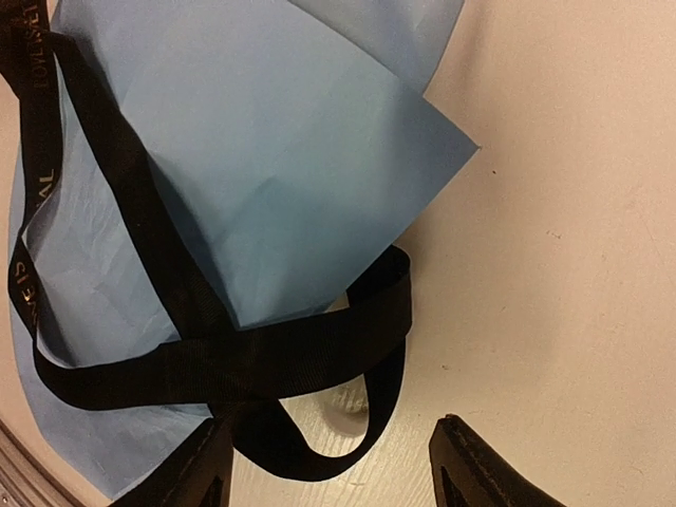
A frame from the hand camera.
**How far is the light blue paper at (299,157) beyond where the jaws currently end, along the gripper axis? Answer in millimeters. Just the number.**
68

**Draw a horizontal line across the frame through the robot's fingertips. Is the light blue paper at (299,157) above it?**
yes

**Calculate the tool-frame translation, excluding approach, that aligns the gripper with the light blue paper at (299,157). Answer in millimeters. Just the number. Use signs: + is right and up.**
-13, 62

